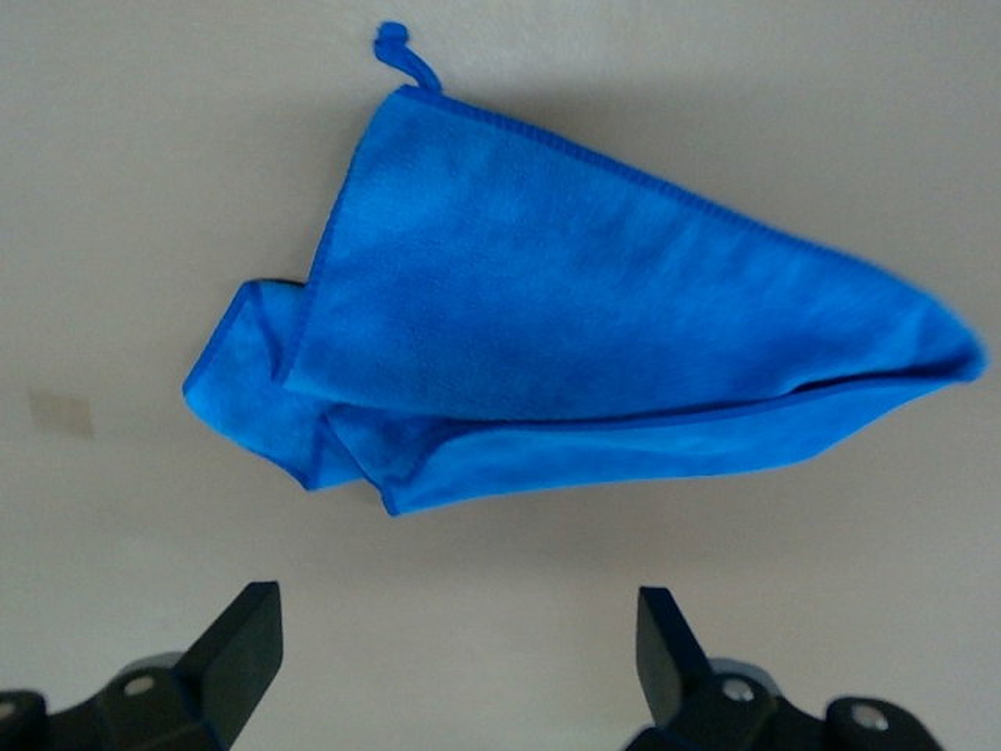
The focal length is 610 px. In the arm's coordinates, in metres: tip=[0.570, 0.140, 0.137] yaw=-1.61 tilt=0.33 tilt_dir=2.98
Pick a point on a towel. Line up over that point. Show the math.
Towel: at (526, 313)
Where the gripper would land: (488, 392)
Offset right in the image ~ 0.017 m
Offset up in the image ~ 0.036 m
Image right, in the arm's axes = (cos(yaw), sin(yaw)) = (cos(-1.61), sin(-1.61)) = (-0.039, -0.999)
Image up, in the arm's axes = (-sin(yaw), cos(yaw)) = (0.999, -0.039)
Move = offset right * image right + offset up * image up = 0.017 * (-0.039, -0.999) + 0.036 * (0.999, -0.039) = (0.035, -0.018) m
Target = tip + move = (0.570, 0.140) + (0.035, -0.018) = (0.605, 0.122) m
Distance to move = sqrt(0.035**2 + (-0.018)**2) = 0.039 m
Lined up before moving (within 0.02 m)? 0.039 >= 0.02, so no
